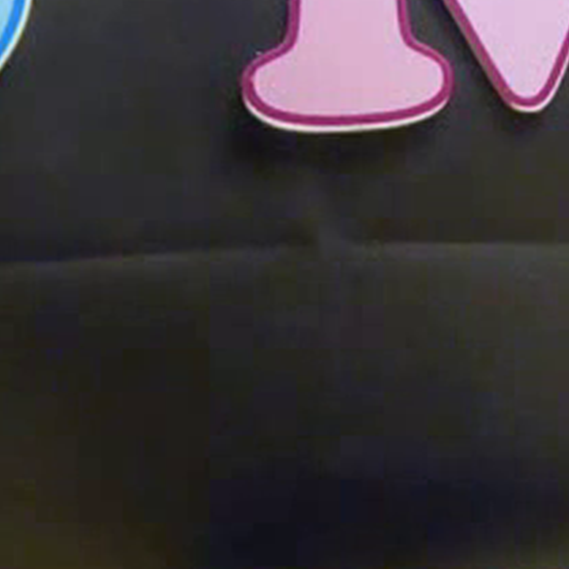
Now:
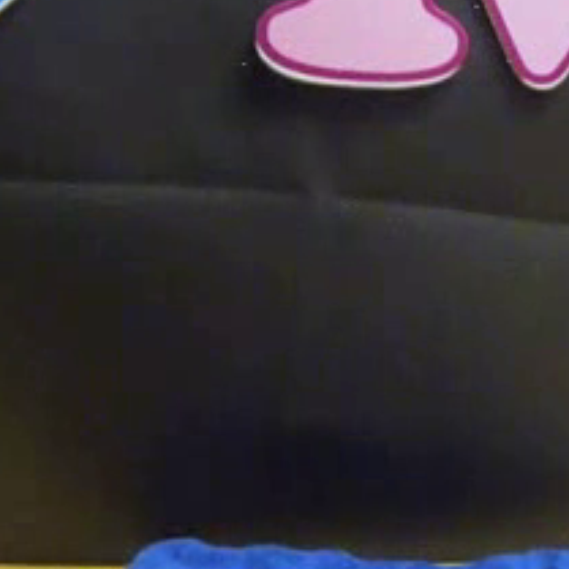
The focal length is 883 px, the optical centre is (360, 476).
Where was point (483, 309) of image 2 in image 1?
[503, 338]
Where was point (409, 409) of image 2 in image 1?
[445, 445]
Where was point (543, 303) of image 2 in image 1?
[561, 325]
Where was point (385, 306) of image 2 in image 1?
[407, 346]
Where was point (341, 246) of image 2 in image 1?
[356, 292]
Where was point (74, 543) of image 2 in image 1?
out of view
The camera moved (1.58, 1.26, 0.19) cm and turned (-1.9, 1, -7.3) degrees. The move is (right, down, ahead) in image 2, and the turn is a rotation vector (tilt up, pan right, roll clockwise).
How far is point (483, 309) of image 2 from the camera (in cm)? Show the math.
Match in image 1: (503, 338)
Lens distortion: too large to triangulate
Estimated depth ≈ 50.0 cm
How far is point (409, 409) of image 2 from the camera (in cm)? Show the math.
Match in image 1: (445, 445)
Lens distortion: too large to triangulate
Estimated depth ≈ 52.4 cm
